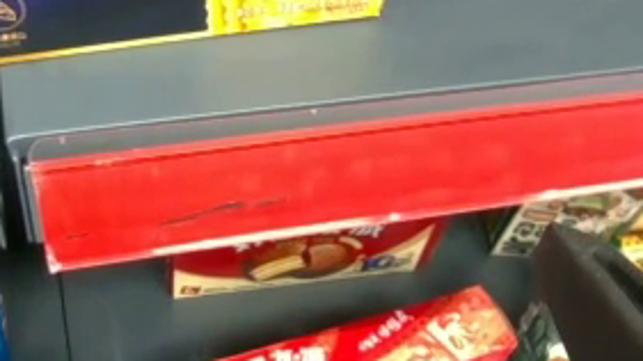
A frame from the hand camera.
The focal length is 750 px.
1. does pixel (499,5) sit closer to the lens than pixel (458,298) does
yes
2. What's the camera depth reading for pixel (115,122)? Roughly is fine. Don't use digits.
twenty-four centimetres
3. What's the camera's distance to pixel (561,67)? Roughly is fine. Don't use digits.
twenty-nine centimetres
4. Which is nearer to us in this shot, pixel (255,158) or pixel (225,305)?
pixel (255,158)
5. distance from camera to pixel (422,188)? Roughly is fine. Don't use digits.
twenty-seven centimetres
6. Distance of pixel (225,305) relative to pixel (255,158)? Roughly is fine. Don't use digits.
forty-one centimetres
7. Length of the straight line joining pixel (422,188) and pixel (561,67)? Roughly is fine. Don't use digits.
seven centimetres
